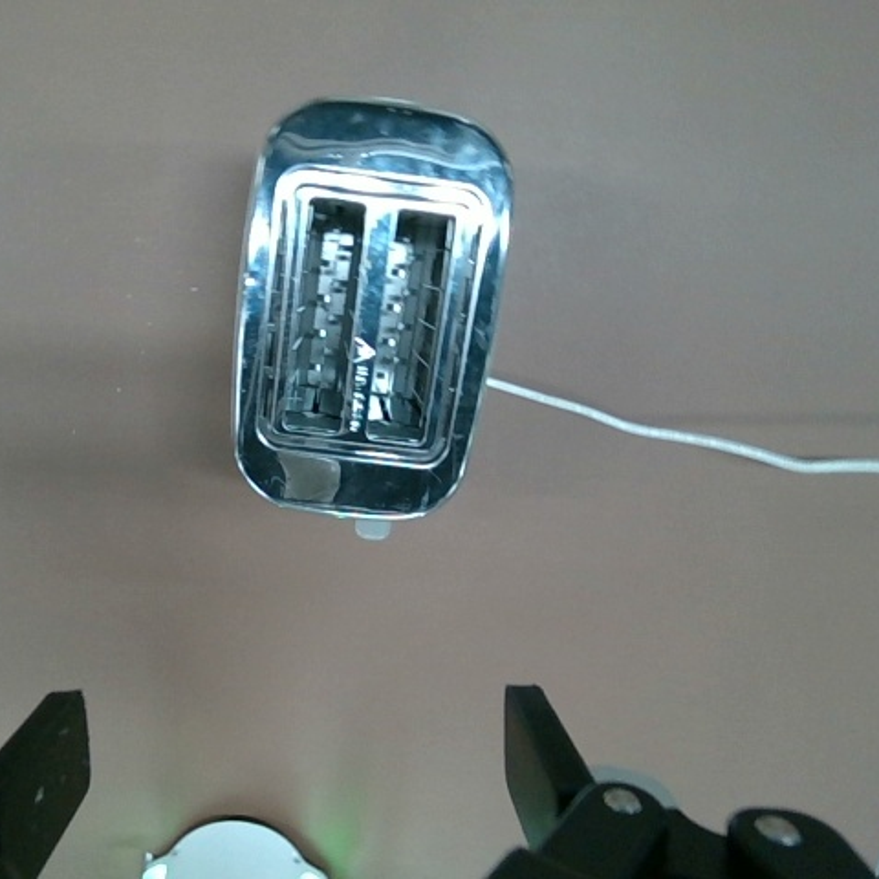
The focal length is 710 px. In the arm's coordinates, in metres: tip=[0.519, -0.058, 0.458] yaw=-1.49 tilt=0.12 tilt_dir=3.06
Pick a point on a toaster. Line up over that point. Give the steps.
Toaster: at (367, 367)
Where the gripper would land: (329, 430)
Error right in the image ≈ 0.023 m
Error up in the image ≈ 0.041 m
Image right, in the arm's axes = (cos(yaw), sin(yaw)) = (cos(-1.49), sin(-1.49)) = (0.081, -0.997)
Image up, in the arm's axes = (-sin(yaw), cos(yaw)) = (0.997, 0.081)
Move = error right × image right + error up × image up = 0.023 × (0.081, -0.997) + 0.041 × (0.997, 0.081) = (0.043, -0.020) m
Goal = tip + move = (0.519, -0.058) + (0.043, -0.020) = (0.562, -0.078) m
Length of the move = √(0.043² + (-0.020)²) = 0.047 m
Lined up already (within 0.02 m)? 0.047 ≥ 0.02, so no
